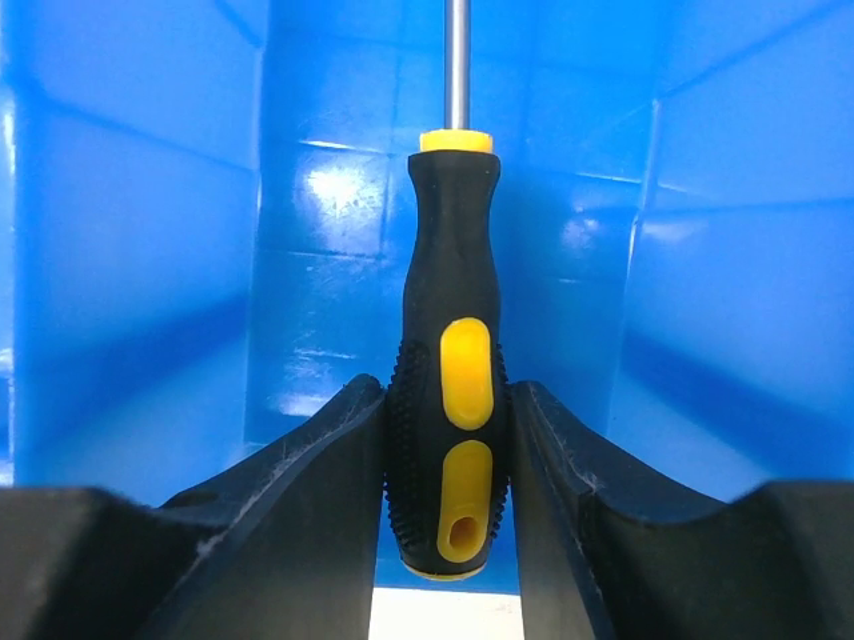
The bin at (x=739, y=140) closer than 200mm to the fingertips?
yes
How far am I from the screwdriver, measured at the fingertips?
~31mm
